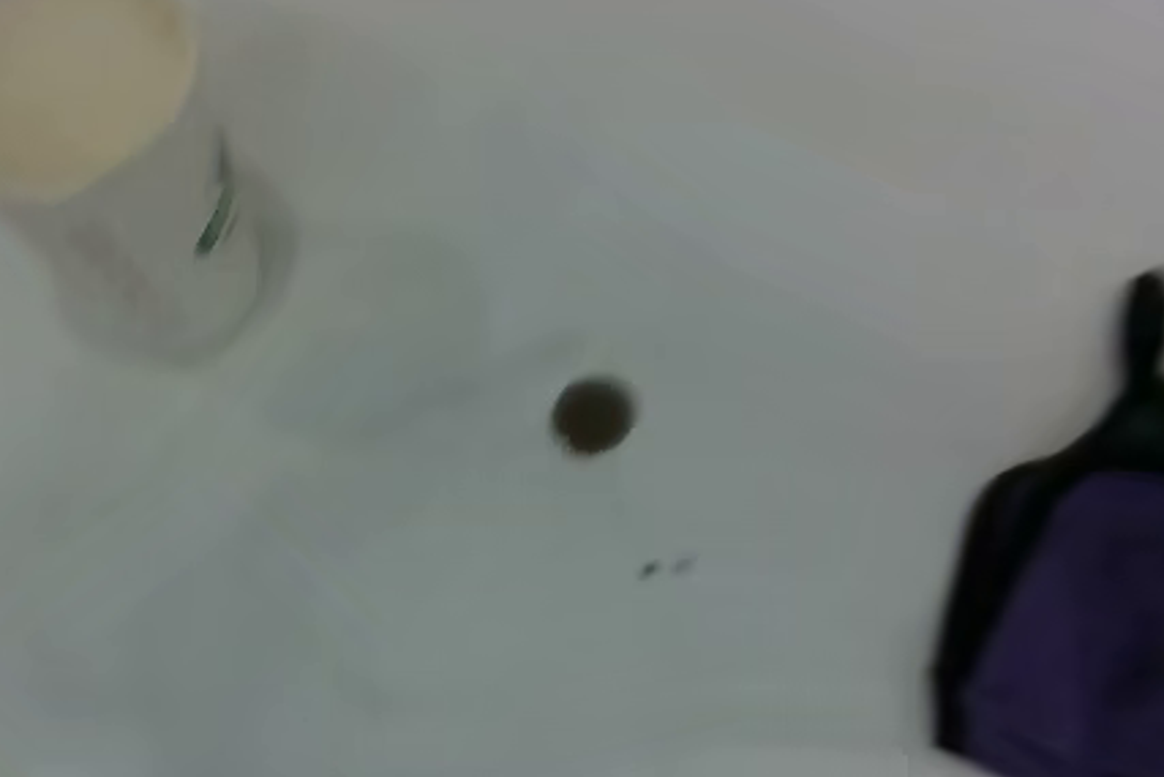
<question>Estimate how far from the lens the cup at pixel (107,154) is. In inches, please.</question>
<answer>20.0 in</answer>
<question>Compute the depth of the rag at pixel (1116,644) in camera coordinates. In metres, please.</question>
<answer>0.465 m</answer>
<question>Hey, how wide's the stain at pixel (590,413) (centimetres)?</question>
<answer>3.1 cm</answer>
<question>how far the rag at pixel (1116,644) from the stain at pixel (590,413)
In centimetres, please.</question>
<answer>17.7 cm</answer>
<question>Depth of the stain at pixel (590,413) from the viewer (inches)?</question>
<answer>21.8 in</answer>
